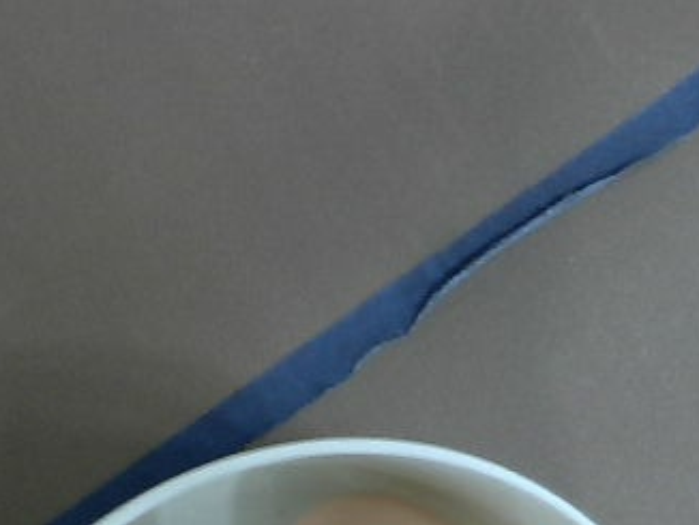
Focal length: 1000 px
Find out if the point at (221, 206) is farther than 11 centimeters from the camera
yes

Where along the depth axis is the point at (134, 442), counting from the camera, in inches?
7.0 inches

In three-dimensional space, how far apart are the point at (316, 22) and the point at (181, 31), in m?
0.026 meters

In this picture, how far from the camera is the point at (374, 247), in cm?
19.0 centimeters

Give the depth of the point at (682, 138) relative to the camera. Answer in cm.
20.9 centimeters

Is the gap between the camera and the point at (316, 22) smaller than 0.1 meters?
no

